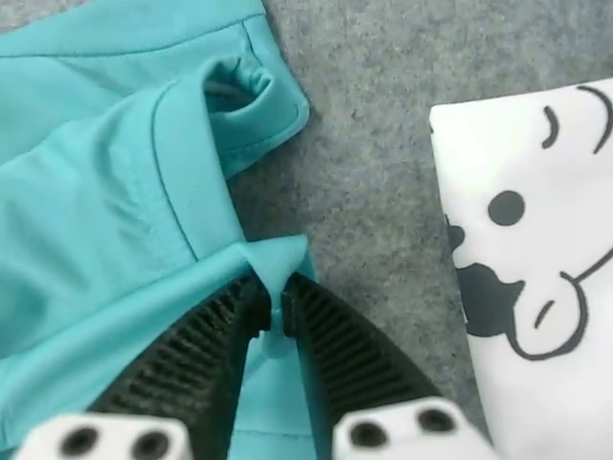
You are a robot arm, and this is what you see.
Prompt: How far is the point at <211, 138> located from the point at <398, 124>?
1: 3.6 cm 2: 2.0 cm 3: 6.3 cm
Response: 3

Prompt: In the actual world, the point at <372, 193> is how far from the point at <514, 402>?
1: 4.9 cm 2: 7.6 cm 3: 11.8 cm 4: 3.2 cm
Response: 2

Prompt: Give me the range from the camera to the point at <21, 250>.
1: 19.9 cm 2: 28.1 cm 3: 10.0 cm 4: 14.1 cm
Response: 4

